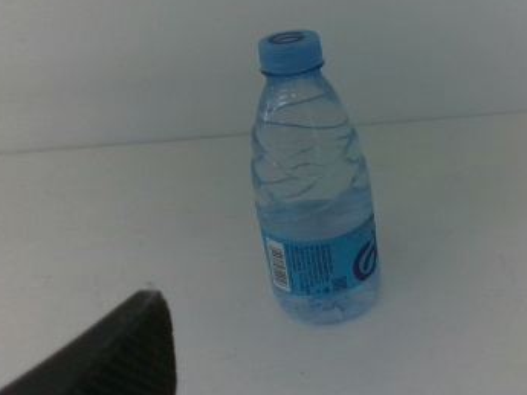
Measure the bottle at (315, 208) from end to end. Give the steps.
Real size ~ 16.1 cm
Edge pixels: (280, 32), (338, 321)
Size in pixels = sqrt((338 - 280)**2 + (321 - 32)**2) = 295 px
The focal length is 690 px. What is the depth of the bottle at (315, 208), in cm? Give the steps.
Distance from the camera = focal length * real size / size in pixels = 690 * 16.1 / 295 = 37.7 cm
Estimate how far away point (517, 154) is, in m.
0.565
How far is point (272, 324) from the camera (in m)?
0.399
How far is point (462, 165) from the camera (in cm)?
55.8
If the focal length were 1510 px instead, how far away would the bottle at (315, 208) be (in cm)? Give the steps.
Distance from the camera = focal length * real size / size in pixels = 1510 * 16.1 / 295 = 82.4 cm
